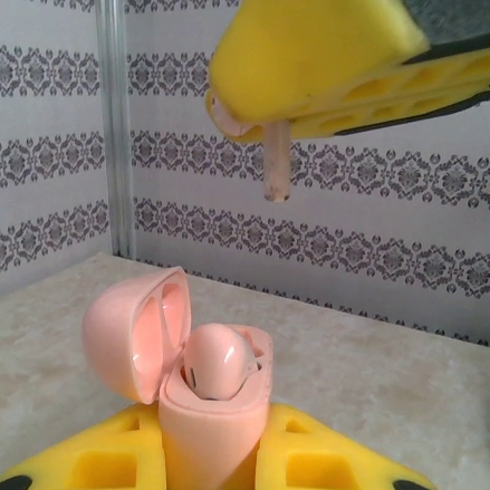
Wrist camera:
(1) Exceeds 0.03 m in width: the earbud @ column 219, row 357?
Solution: no
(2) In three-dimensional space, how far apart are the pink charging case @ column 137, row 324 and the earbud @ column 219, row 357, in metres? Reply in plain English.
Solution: The distance separating the pink charging case @ column 137, row 324 and the earbud @ column 219, row 357 is roughly 0.016 m.
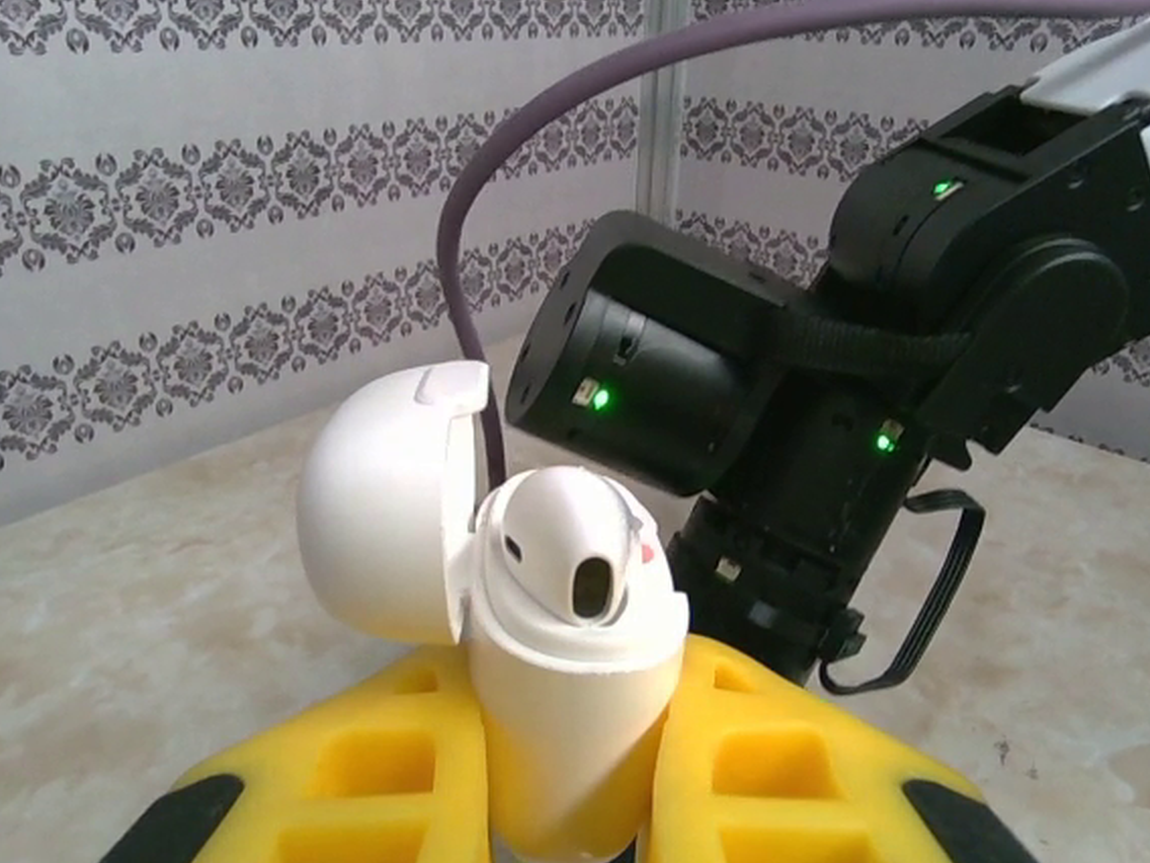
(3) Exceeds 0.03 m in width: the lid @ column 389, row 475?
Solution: no
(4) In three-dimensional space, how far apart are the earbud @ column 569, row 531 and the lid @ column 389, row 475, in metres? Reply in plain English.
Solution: The distance separating the earbud @ column 569, row 531 and the lid @ column 389, row 475 is roughly 0.017 m.
